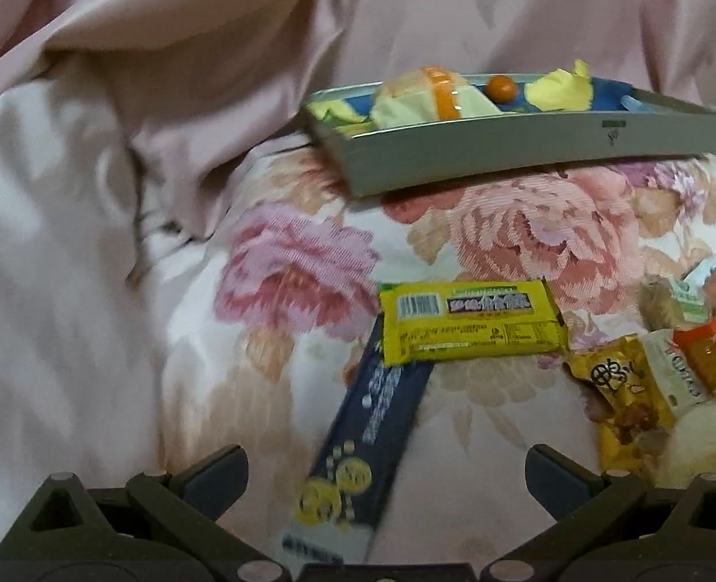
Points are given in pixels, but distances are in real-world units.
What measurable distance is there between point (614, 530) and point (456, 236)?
0.22 meters

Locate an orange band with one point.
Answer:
(439, 92)

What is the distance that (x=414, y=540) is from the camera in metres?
0.16

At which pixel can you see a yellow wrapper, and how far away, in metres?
(471,322), 0.236 metres

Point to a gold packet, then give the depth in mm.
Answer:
[622, 397], 195 mm

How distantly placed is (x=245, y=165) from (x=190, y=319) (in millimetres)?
144

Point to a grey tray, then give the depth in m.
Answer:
(526, 147), 0.239 m

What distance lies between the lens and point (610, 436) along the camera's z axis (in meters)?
0.18

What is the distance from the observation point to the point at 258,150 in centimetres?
34.9

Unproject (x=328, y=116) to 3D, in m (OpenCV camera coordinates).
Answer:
(-0.033, -0.185, 0.430)

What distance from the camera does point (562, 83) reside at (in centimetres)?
44.6

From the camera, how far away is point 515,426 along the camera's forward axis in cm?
20.3

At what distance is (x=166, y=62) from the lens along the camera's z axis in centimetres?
26.9

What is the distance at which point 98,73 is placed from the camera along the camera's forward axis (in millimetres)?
224

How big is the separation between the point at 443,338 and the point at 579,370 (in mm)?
80

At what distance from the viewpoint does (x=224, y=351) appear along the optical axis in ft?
0.84

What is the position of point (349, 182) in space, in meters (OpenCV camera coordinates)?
(-0.005, -0.060, 0.236)

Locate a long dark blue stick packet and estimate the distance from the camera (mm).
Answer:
(364, 436), 197 mm

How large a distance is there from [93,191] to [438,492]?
0.25 meters

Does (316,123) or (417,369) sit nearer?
(417,369)

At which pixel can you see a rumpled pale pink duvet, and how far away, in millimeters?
[38, 294], 134 millimeters

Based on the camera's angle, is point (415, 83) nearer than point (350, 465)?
No
